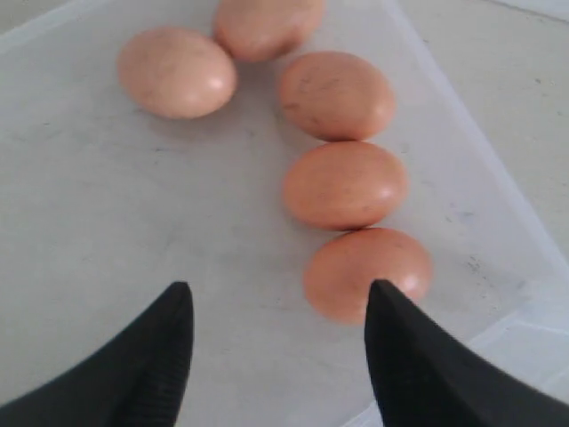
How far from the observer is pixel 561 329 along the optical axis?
23.2 centimetres

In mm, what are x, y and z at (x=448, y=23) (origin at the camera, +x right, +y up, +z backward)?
(97, 101, -260)

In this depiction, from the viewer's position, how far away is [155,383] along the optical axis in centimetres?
8.7

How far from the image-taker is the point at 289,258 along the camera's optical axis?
233 mm

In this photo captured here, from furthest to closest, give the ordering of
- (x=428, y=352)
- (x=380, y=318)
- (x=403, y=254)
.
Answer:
(x=403, y=254) → (x=380, y=318) → (x=428, y=352)

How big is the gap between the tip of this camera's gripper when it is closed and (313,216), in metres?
0.084

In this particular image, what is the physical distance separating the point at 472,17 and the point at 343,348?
0.670ft

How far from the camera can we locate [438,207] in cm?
24.1

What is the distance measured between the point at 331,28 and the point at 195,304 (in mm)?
172

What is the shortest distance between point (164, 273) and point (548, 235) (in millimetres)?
208

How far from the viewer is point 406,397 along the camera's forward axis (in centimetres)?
8.8

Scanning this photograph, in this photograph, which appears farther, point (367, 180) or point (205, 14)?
point (205, 14)

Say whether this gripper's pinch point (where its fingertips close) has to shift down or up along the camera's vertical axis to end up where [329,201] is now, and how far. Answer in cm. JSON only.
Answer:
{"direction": "up", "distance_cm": 2.9}

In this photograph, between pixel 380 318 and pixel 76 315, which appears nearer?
pixel 380 318

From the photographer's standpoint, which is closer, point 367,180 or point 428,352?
point 428,352

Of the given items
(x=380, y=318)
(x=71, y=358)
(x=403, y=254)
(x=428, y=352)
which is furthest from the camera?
(x=71, y=358)

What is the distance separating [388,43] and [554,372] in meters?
0.198

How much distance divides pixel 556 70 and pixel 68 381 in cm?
28.8

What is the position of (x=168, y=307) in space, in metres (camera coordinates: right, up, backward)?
(-0.026, -0.026, -0.100)

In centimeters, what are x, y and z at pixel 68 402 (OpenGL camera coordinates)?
(-3.2, -3.1, -6.6)

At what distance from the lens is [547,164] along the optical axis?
24.8cm

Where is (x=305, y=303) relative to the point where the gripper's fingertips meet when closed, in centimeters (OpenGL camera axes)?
(1.2, -2.5, -10.9)

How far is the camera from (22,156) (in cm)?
23.4

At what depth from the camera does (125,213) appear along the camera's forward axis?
232 millimetres

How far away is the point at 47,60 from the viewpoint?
0.798ft

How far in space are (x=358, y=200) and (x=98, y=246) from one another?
0.136 metres

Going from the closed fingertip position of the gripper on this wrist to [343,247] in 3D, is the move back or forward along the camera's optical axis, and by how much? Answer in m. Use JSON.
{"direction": "forward", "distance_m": 0.074}
